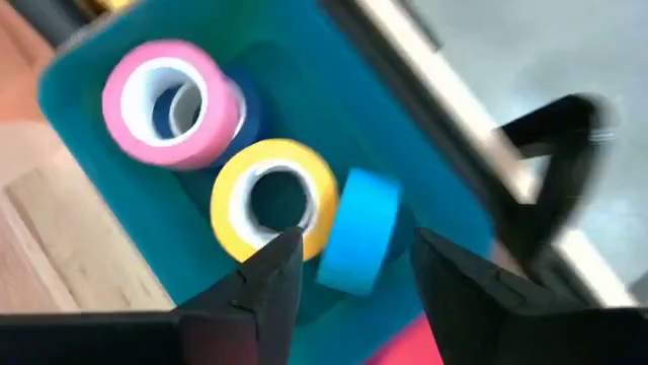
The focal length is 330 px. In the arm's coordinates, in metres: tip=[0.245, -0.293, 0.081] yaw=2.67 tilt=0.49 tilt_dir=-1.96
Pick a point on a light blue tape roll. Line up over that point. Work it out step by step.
Light blue tape roll: pixel (356, 243)
Where the gripper would land: (356, 235)
Offset right in the picture ≈ 0.000 m
Offset up in the picture ≈ -0.003 m
Picture right, in the arm's axes = (cos(yaw), sin(yaw)) = (cos(2.67), sin(2.67)) = (-0.891, 0.454)
Picture up, in the arm's axes = (-sin(yaw), cos(yaw)) = (-0.454, -0.891)
Move = offset right * picture right + offset up * picture up = 0.000 * (-0.891, 0.454) + (-0.003) * (-0.454, -0.891) = (0.001, 0.003) m
New position = tip + move = (0.245, -0.293) + (0.001, 0.003) = (0.246, -0.290) m
Length of the move = sqrt(0.001^2 + 0.003^2) = 0.003 m
Lined up before the move (within 0.02 m)? 0.003 < 0.02, so yes
